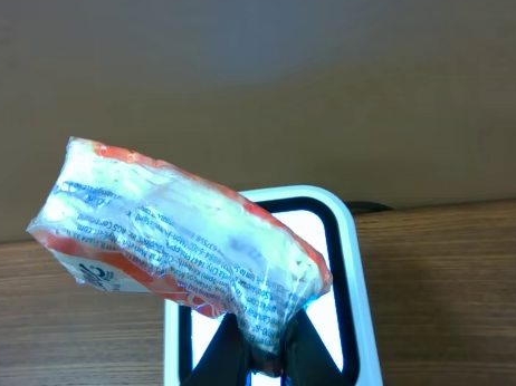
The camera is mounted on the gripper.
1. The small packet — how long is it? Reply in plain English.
It's about 6.8 cm long.
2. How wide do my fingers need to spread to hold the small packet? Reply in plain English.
It's about 3.1 cm across.
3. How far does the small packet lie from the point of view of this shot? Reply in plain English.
It's about 8.3 cm away.
